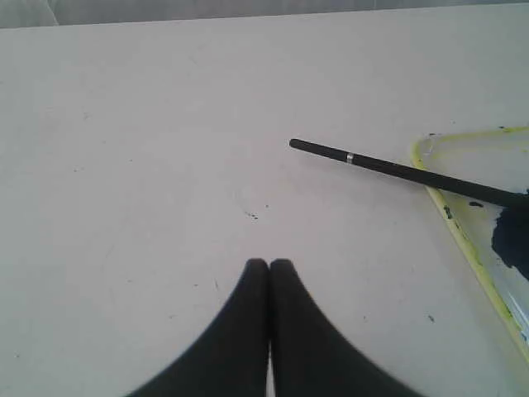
(1) Advance the TCP 100 mm along its approach direction: would it remain short of the brush at pixel 397,169? Yes or no?
Solution: yes
(2) State the lateral offset of the brush at pixel 397,169 with respect to the gripper tips. (in millimeters)
Solution: right 108 mm
